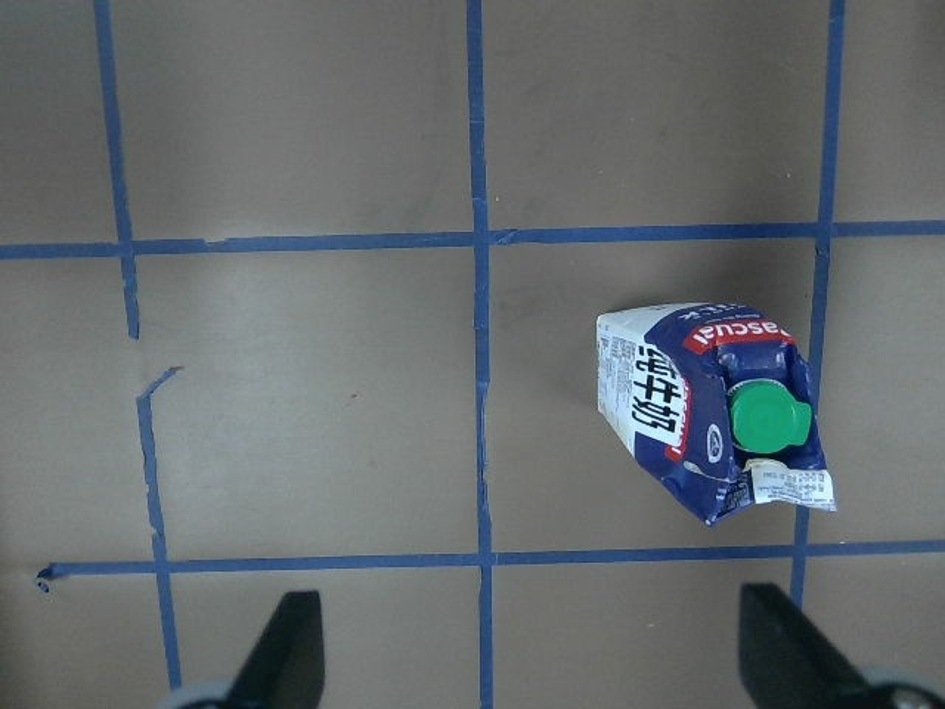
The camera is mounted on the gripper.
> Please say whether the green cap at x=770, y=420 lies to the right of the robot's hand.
Yes
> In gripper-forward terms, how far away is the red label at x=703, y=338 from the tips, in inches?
6.6 inches or so.
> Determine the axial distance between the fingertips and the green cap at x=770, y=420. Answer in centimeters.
That'd be 14.4 centimeters.
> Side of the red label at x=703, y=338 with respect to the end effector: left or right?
Confirmed: right.
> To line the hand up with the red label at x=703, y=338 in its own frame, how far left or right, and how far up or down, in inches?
Move the gripper 3.7 inches right and 2.0 inches up.
